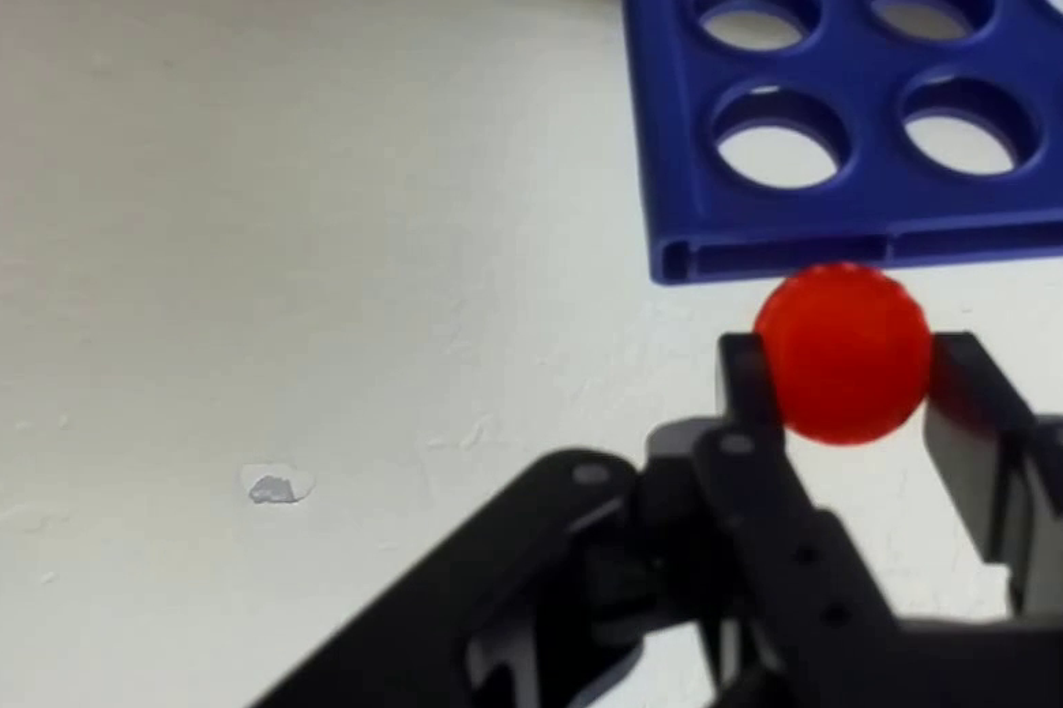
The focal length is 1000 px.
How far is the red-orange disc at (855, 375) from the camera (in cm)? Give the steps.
Real span ≈ 3.0 cm
Opposite edges: (822, 265), (875, 439)
Apparent span = sqrt((875 - 822)^2 + (439 - 265)^2) = 182 px
Depth = focal length * real span / apparent span = 1000 * 3.0 / 182 = 16.5 cm
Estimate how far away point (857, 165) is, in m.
0.18
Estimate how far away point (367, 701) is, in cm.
8.4
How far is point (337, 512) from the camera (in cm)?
31.1
